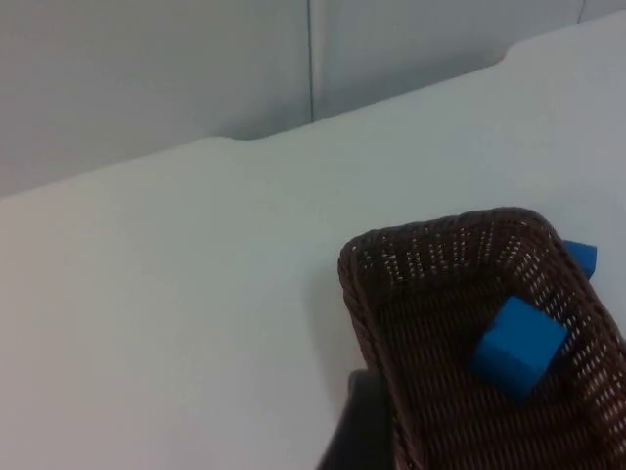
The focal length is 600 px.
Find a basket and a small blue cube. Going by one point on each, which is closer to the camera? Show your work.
Basket: at (426, 284), depth ≈ 55.1 cm
Small blue cube: at (514, 354), depth ≈ 44.7 cm
Comparison: 44.7 < 55.1
Closer to the camera: small blue cube
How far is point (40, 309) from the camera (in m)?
0.559
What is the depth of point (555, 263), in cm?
50.6
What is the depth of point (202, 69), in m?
0.631
